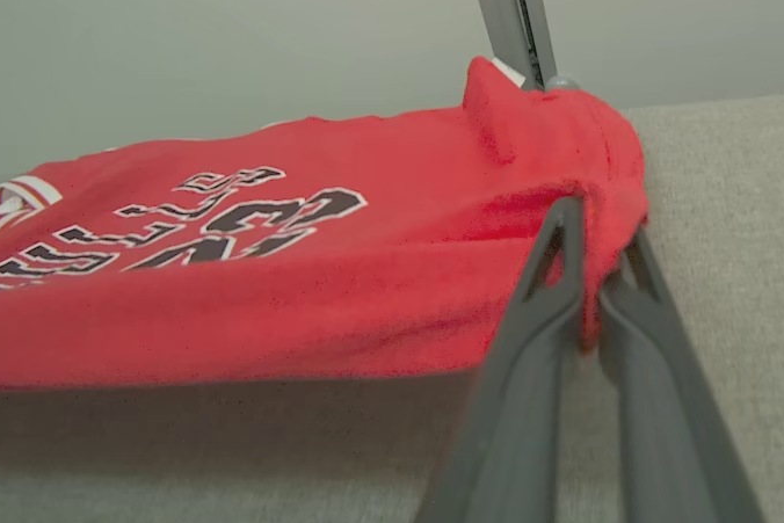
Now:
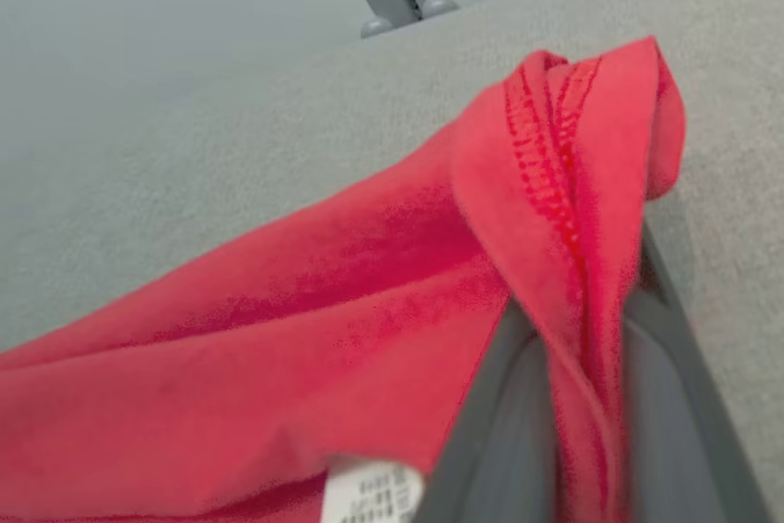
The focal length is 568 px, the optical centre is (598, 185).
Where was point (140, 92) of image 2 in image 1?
[257, 80]
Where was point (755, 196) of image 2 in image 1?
out of view
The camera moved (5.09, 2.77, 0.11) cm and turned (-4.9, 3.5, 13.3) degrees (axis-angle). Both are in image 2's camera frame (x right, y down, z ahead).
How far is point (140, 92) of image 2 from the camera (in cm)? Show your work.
Match in image 1: (257, 80)
Lens distortion: too large to triangulate
Depth ≈ 61.8 cm
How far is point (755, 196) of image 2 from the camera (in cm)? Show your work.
Match in image 1: out of view, so can't triangulate
Depth ≈ 17.0 cm
